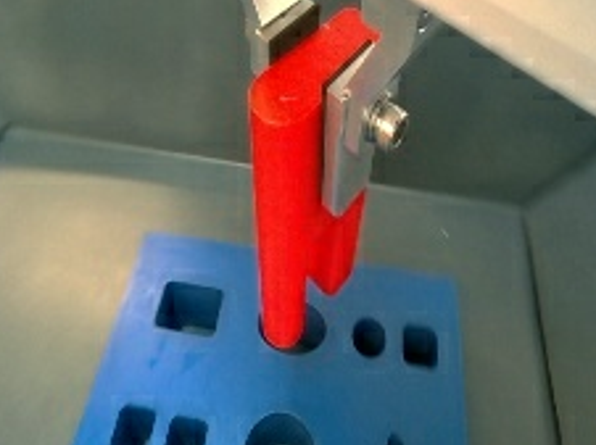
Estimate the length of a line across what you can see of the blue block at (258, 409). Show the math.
Real span ≈ 22.8 cm
Endpoints: (88, 409), (462, 409)
Span in the image = 462 − 88 = 374 px
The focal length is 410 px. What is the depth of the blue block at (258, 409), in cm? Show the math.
Depth = focal length × real span ÷ span in the image = 410 × 22.8 ÷ 374 = 25.0 cm
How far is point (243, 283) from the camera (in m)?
0.291
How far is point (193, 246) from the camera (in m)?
0.306
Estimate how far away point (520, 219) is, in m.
0.379
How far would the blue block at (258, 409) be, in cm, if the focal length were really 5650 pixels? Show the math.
Depth = focal length × real span ÷ span in the image = 5650 × 22.8 ÷ 374 = 344.4 cm
